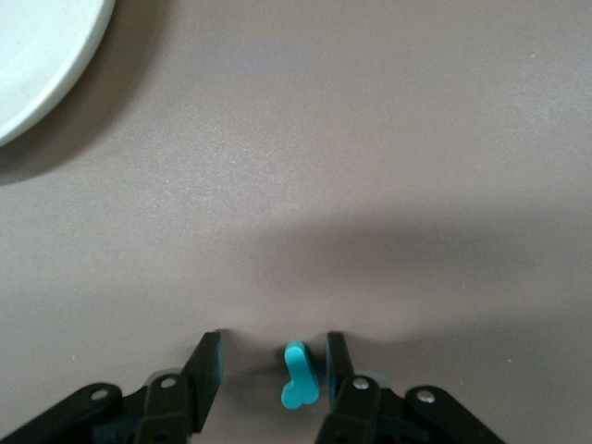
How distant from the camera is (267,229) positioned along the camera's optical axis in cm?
15.6

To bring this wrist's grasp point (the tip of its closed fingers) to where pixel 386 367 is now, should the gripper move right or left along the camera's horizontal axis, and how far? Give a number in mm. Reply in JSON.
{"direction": "right", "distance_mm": 49}

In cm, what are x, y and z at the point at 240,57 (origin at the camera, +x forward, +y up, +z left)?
(15.5, 7.2, 2.5)

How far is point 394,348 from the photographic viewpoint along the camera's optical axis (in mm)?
154

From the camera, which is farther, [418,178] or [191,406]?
[418,178]

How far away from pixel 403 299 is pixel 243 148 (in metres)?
0.095

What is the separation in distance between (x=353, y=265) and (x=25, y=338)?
0.511 feet

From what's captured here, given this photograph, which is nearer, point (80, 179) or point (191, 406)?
point (191, 406)

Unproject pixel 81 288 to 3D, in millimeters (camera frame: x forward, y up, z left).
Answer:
(163, -30, 99)

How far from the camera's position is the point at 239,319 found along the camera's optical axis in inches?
6.24

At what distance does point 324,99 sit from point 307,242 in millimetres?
62

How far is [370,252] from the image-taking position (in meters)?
0.154

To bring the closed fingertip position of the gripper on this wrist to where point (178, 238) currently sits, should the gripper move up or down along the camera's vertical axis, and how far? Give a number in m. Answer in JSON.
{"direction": "up", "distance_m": 0.053}

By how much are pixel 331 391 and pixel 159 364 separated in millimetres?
81

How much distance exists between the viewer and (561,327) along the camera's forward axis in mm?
149

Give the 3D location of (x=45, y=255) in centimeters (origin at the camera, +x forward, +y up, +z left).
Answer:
(16.4, -1.5, 11.7)

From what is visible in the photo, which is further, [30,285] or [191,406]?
[30,285]

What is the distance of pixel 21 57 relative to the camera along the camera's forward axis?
0.156 m

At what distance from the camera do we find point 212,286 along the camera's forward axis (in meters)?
0.159

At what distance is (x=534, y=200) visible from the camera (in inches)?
5.83

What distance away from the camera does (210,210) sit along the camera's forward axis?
0.518 ft

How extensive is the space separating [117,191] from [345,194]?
0.102 metres

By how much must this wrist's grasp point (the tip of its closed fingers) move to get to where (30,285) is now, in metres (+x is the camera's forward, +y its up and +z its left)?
(0.001, 0.031, 0.114)

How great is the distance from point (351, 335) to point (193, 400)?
69mm

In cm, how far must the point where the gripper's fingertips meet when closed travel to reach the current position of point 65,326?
9.8
